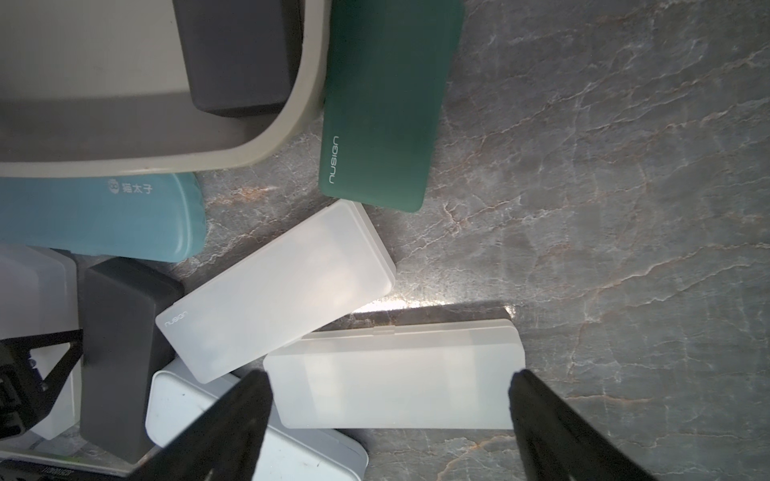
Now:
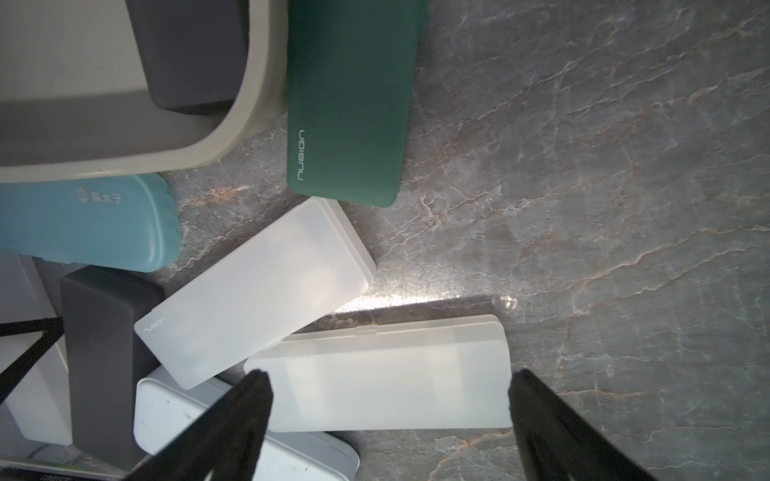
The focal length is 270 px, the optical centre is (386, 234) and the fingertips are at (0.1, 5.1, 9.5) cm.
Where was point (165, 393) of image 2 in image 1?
[181, 386]
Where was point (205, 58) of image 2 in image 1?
[249, 65]
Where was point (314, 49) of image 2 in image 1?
[352, 60]
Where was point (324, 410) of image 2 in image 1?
[339, 407]
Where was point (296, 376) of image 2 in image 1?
[313, 373]
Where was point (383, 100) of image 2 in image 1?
[415, 111]
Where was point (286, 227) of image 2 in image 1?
[313, 228]
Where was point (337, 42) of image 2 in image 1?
[375, 54]
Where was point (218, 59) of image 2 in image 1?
[262, 66]
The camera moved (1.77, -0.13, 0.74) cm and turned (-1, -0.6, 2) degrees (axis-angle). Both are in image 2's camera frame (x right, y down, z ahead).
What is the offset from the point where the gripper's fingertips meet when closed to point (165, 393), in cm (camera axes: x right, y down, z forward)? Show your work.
In image 1: (181, 386)
Lens distortion: small
Corrected for the turn = (181, 386) rotated by (1, 0.6, -2) degrees = (193, 386)
Disparity in x = 193 - 165 = 28 px
Pixels from centre = 193 - 386 = -193 px
Depth = (focal length * move right - pixels from centre * move ahead) / disparity = (270 * 1.77 - (-193) * 0.74) / 28 = (477.9 - (-142.82)) / 28 = 620.72 / 28 = 22.2 cm
Right of the camera ≈ -18.3 cm
Down from the camera ≈ 12.2 cm
From the fingertips = (right, down, depth) - fingertips = (-18.3, 12.2, 22.2) - (0.1, 5.1, 9.5) = (-18.4, 7.1, 12.7) cm
Between the fingers? no
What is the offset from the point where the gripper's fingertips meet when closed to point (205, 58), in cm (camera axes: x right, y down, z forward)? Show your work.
In image 1: (249, 65)
Lens distortion: small
Corrected for the turn = (249, 65) rotated by (1, 0.6, -2) degrees = (245, 64)
Disparity in x = 245 - 205 = 40 px
Pixels from centre = 245 - 386 = -141 px
Depth = (focal length * move right - pixels from centre * move ahead) / disparity = (270 * 1.77 - (-141) * 0.74) / 40 = (477.9 - (-104.34)) / 40 = 582.24 / 40 = 14.6 cm
Right of the camera ≈ -9.8 cm
Down from the camera ≈ -8.9 cm
From the fingertips = (right, down, depth) - fingertips = (-9.8, -8.9, 14.6) - (0.1, 5.1, 9.5) = (-9.9, -14.0, 5.1) cm
Between the fingers? no
